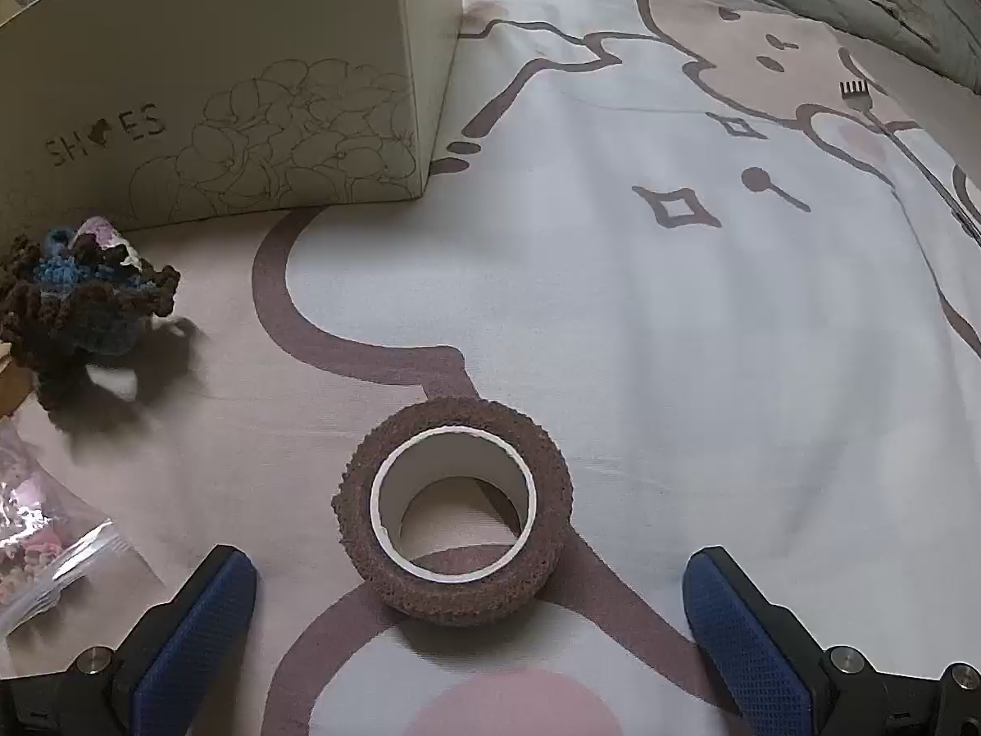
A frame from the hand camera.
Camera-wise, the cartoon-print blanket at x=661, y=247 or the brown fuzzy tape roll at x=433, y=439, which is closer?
It's the brown fuzzy tape roll.
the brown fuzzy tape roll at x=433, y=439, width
About 4.1cm, judging by the image.
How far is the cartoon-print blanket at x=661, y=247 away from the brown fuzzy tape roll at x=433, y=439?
Best guess: 10.3cm.
